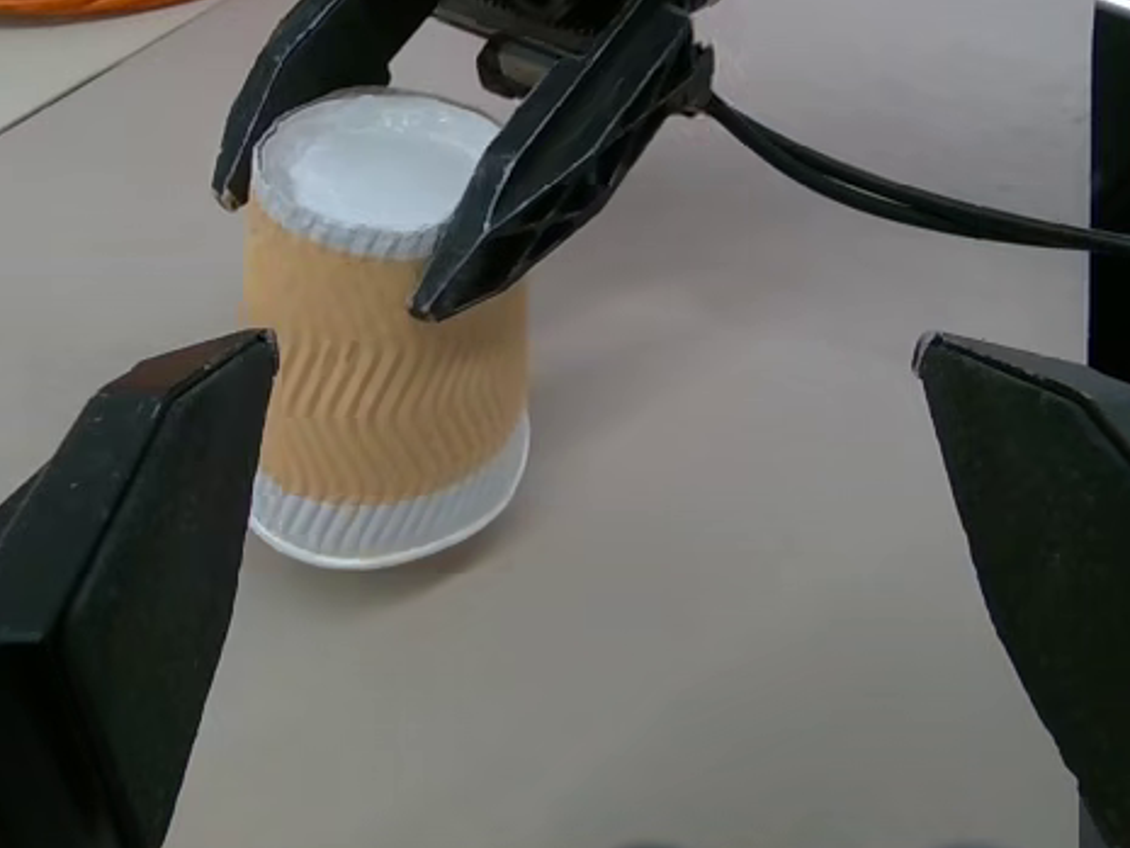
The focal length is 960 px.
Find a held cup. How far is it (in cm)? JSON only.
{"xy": [382, 351], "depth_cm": 18.8}
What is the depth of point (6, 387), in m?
0.26
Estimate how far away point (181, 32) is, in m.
0.41
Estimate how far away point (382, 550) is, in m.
0.22
